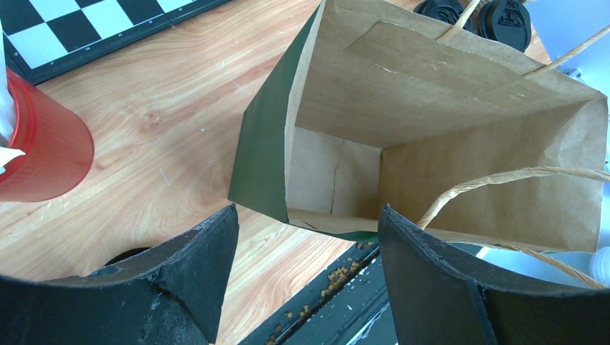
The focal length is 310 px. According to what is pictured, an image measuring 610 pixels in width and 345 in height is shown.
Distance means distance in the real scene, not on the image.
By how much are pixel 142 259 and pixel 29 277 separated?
33.5 cm

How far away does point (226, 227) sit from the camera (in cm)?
12.5

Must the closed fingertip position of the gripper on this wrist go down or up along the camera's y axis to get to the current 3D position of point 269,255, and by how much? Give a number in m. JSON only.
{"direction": "down", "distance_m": 0.084}

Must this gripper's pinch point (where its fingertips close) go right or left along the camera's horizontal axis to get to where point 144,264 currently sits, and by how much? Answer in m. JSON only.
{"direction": "left", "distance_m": 0.040}

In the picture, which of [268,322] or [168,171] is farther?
[268,322]

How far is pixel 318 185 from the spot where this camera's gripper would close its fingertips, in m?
0.263

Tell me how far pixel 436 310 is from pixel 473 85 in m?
0.199

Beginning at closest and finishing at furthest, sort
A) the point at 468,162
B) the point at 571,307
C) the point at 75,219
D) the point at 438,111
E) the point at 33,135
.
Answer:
1. the point at 571,307
2. the point at 33,135
3. the point at 438,111
4. the point at 468,162
5. the point at 75,219

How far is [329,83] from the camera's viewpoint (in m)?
0.266

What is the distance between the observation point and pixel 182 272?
0.082 meters

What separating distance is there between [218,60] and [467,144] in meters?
0.306

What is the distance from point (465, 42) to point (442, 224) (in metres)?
0.201

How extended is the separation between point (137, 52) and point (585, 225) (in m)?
0.455

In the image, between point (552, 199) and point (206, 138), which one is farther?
point (206, 138)

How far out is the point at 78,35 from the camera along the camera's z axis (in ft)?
1.051

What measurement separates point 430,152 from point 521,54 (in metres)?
0.169

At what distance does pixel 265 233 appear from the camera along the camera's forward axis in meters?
0.393

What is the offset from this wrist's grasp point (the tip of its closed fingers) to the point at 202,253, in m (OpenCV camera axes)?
(-0.033, 0.007, -0.052)

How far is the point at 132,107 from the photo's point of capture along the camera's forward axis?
352 mm

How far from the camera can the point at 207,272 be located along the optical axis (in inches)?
4.03

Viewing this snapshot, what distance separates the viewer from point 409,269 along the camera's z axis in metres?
0.102

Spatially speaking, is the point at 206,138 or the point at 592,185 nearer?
the point at 592,185

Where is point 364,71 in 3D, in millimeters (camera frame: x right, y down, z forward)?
(40, -78, 234)

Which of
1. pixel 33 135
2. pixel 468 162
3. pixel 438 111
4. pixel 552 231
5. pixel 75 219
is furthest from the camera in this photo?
pixel 75 219

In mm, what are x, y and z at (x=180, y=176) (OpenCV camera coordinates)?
(-153, 1, 364)

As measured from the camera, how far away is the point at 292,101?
0.514 ft

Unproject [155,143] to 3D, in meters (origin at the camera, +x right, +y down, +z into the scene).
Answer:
(-0.179, -0.037, 0.357)
